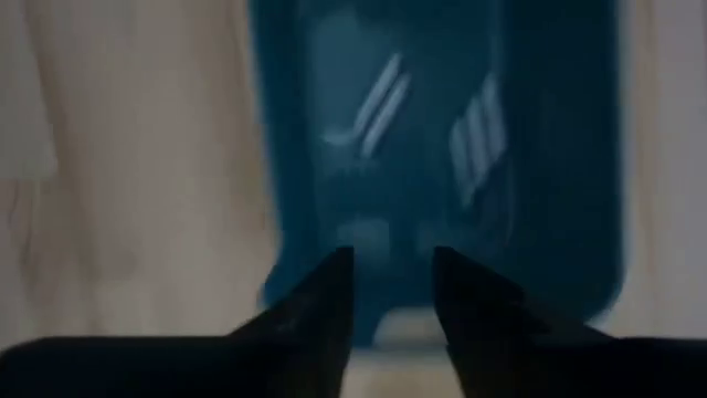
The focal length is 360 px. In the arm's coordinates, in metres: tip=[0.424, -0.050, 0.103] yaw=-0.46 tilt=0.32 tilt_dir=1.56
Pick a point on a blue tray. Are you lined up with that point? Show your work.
Blue tray: at (440, 104)
Spot straight below the gripper: (401, 219)
Error right in the image ~ 0.021 m
Error up in the image ~ 0.066 m
Image right, in the arm's axes = (cos(yaw), sin(yaw)) = (cos(-0.46), sin(-0.46)) = (0.896, -0.444)
Image up, in the arm's axes = (-sin(yaw), cos(yaw)) = (0.444, 0.896)
Move = error right * image right + error up * image up = 0.021 * (0.896, -0.444) + 0.066 * (0.444, 0.896) = (0.048, 0.050) m
New position = tip + move = (0.424, -0.050) + (0.048, 0.050) = (0.472, 0.000) m
Distance to move = sqrt(0.048**2 + 0.050**2) = 0.069 m
Lined up (within 0.02 m)? 0.069 >= 0.02, so no
